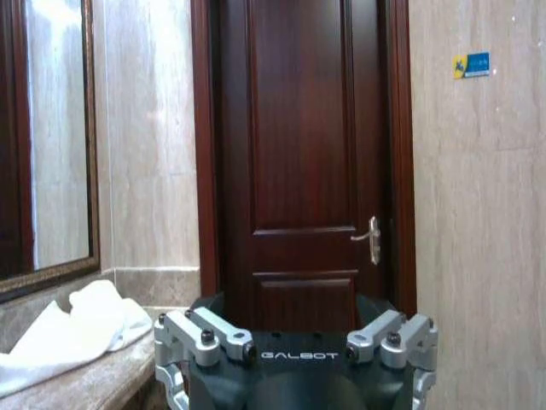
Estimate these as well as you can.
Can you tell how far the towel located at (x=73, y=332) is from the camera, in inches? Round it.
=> 31 inches
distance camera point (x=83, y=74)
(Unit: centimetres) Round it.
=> 101 centimetres
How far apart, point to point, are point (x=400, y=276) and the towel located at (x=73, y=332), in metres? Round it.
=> 1.05 metres
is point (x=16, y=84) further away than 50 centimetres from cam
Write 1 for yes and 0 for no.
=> 1
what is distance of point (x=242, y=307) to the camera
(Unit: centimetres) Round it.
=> 118 centimetres
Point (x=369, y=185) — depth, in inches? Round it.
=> 44 inches
